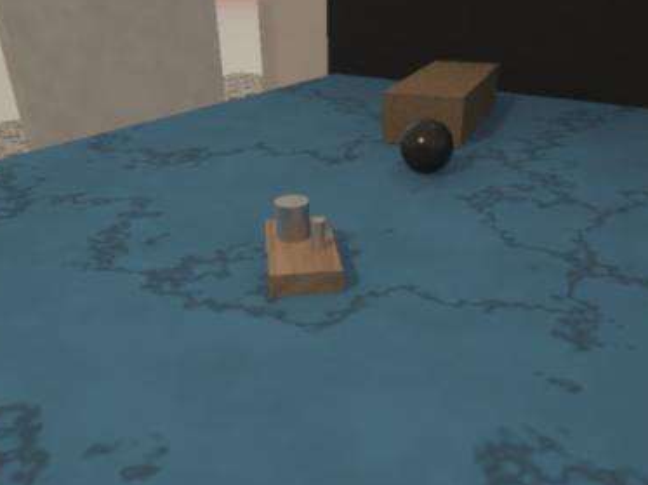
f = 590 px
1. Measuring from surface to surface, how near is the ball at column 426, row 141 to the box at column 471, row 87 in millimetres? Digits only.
50
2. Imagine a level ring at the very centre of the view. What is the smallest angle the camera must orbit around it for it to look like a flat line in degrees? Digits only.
25
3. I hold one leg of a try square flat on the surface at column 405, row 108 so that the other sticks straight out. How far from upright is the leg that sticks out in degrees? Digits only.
90
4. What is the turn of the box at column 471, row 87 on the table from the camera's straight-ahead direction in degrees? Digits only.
25
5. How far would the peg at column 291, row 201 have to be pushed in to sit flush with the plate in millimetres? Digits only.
21
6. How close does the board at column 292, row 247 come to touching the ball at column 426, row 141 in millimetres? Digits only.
123
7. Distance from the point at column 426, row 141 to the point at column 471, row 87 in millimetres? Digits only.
132
